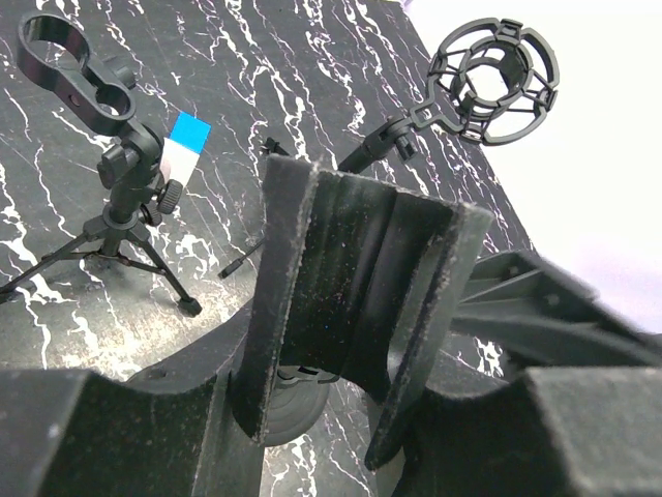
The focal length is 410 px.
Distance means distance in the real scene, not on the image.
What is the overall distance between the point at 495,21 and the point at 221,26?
353 millimetres

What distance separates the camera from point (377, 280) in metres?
0.082

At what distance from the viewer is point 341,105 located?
0.585 m

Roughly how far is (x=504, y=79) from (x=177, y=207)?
0.316 meters

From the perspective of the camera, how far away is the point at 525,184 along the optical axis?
28.71 inches

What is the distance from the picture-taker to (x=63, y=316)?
32.7 cm

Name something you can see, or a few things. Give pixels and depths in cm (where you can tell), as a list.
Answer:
- empty shock mount [491,79]
- clip [103,114]: 18.5 cm

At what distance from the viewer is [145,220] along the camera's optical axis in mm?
299

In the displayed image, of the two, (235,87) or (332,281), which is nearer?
(332,281)

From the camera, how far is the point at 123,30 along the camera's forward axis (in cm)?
43.9

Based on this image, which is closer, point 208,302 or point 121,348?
point 121,348

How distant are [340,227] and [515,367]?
20.3cm

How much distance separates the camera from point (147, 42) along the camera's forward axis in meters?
0.450

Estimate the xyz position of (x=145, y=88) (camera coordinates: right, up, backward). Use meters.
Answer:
(-0.191, 0.175, -0.431)

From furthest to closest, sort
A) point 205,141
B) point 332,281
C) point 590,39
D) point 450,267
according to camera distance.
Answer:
1. point 590,39
2. point 205,141
3. point 332,281
4. point 450,267

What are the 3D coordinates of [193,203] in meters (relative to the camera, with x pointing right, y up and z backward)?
(-0.134, 0.050, -0.418)

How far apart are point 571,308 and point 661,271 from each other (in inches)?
24.20

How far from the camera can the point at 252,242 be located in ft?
1.439
